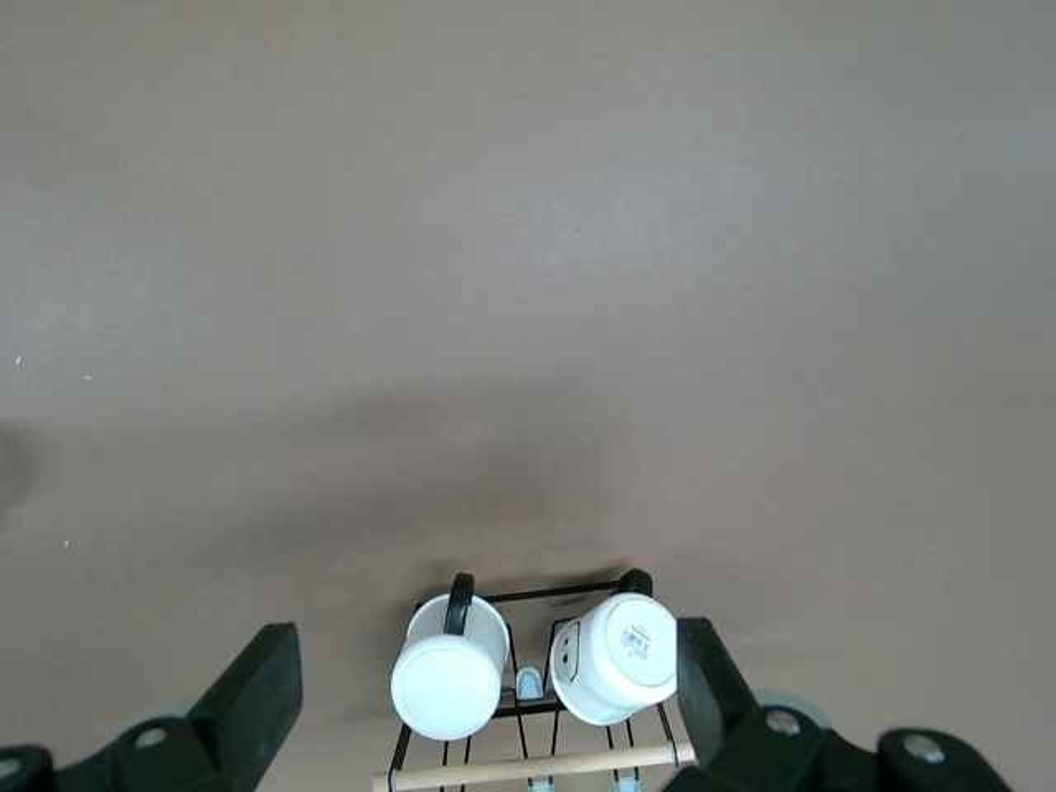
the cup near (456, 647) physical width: 3.1 inches
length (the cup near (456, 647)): 4.5 inches
